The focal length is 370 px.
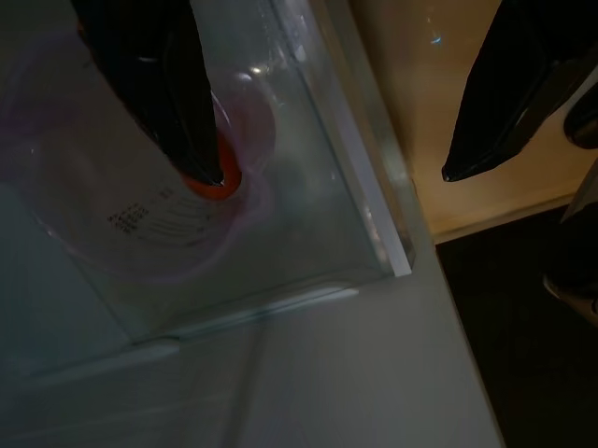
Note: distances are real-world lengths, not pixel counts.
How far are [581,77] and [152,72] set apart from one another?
3.10 inches

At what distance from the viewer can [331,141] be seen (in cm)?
26.9

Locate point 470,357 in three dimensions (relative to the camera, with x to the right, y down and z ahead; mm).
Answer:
(94, 70, 202)

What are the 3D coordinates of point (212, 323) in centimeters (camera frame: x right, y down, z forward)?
(-7.9, 8.5, 34.1)

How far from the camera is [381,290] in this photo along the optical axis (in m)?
0.287

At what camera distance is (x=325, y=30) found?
0.219m

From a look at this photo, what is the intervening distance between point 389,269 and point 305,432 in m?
0.136

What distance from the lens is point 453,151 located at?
0.105 meters

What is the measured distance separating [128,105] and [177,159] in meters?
0.019

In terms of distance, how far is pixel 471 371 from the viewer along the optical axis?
0.193 metres

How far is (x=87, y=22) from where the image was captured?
60mm

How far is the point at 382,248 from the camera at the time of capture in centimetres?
28.4

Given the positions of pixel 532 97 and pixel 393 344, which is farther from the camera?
pixel 393 344

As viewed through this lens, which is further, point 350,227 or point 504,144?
point 350,227

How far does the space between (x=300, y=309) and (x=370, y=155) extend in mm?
141

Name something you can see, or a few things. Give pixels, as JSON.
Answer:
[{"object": "cup", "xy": [139, 187]}]

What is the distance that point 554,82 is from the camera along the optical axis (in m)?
0.068

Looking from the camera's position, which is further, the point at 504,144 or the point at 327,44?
the point at 327,44
